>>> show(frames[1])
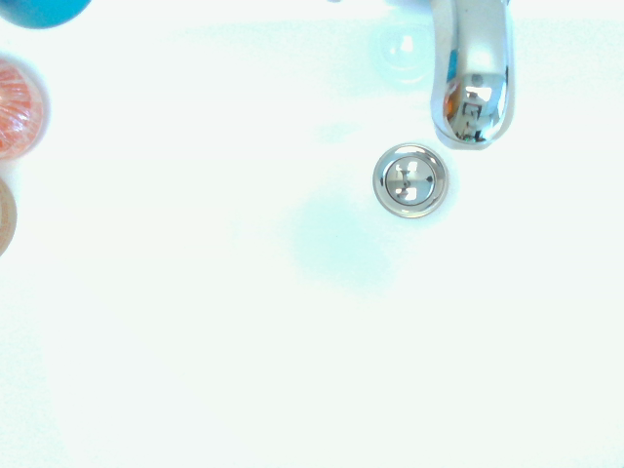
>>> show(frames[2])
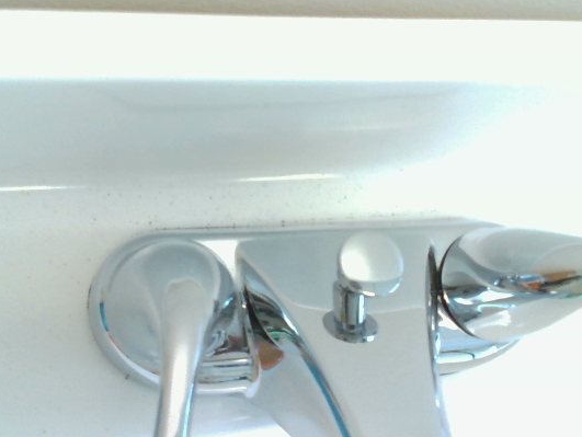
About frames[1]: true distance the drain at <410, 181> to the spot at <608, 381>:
0.232 m
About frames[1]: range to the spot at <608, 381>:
0.492 m
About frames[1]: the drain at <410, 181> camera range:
0.502 m
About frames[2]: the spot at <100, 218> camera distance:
0.202 m
